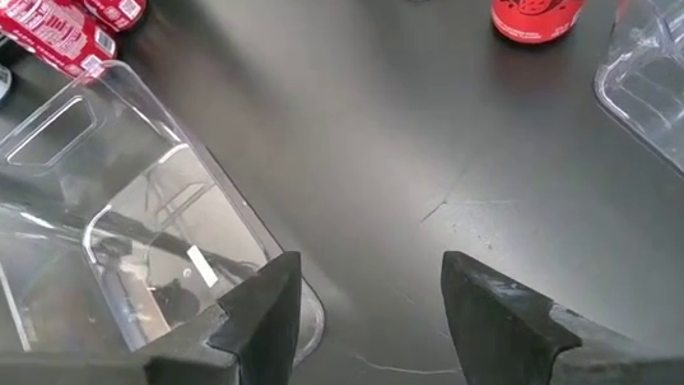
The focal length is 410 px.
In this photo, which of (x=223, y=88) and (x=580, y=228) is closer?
(x=580, y=228)

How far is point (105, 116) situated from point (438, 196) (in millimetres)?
272

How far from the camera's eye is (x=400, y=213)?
31.7cm

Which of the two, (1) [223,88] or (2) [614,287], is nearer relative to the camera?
(2) [614,287]

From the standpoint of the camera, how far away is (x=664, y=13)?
0.760 ft

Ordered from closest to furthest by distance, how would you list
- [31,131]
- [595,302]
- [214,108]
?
[595,302] < [31,131] < [214,108]

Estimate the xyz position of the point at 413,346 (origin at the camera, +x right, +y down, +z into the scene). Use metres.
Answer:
(0.049, 0.105, 0.282)

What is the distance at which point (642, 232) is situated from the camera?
272 mm

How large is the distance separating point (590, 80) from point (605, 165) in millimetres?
69

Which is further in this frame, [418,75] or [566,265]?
[418,75]

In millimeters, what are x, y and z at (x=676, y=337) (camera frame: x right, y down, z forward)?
(200, 87, 248)

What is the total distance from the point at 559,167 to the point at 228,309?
0.29 metres

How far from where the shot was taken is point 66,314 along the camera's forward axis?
315 mm

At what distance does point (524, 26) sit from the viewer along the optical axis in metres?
0.32

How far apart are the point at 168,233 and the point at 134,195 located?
0.06 meters

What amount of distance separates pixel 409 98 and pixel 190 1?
284 mm

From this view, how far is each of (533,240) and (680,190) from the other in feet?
0.32

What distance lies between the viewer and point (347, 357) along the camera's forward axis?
0.29m

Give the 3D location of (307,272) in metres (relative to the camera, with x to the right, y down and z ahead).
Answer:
(-0.027, 0.062, 0.319)

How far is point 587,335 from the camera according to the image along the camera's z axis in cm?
6.4

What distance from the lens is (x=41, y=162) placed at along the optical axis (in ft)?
1.06

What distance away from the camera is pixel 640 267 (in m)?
0.27

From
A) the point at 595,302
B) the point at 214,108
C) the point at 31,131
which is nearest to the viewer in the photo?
the point at 595,302
